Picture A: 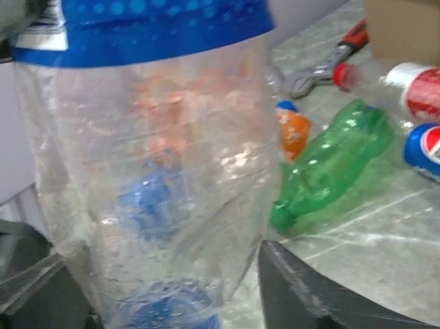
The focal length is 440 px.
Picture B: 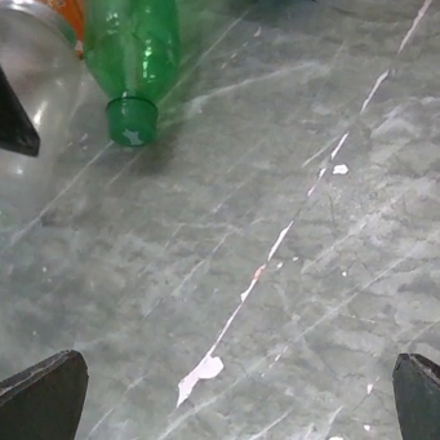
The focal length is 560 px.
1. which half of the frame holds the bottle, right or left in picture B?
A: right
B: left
B: left
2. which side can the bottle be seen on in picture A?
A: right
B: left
A: right
